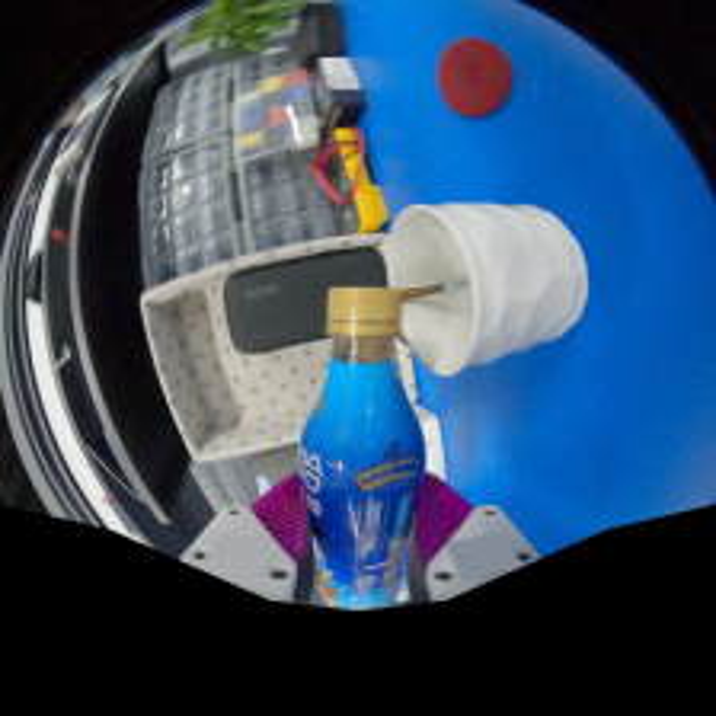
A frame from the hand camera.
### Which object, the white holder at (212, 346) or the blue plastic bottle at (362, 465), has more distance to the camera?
white holder

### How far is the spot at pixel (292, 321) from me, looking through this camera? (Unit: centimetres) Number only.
33.9

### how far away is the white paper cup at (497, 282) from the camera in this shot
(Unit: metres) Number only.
0.094

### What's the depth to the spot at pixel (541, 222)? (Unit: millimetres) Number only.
113

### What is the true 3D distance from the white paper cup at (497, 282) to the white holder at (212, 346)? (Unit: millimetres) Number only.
403

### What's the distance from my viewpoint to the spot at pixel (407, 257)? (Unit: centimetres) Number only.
15.1

